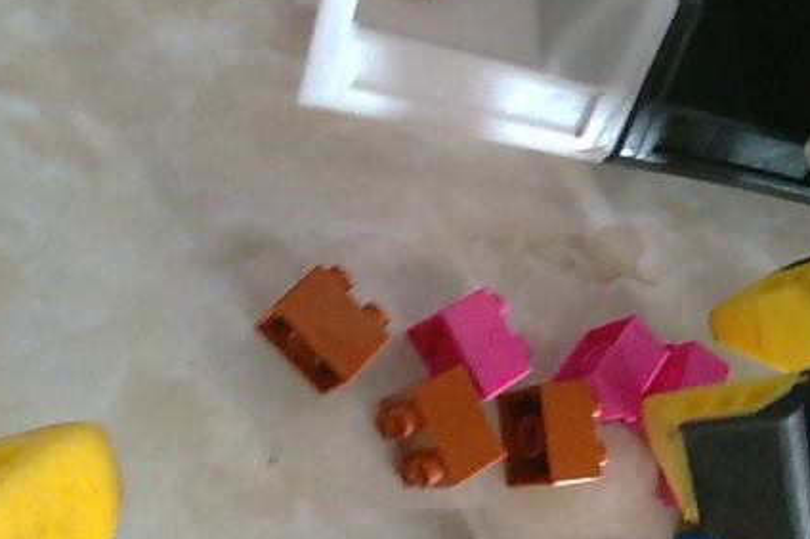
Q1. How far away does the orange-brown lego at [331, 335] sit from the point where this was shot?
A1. 0.219 metres

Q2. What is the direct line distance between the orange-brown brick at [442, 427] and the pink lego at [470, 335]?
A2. 0.030 metres

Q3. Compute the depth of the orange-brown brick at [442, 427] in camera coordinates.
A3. 0.224 metres

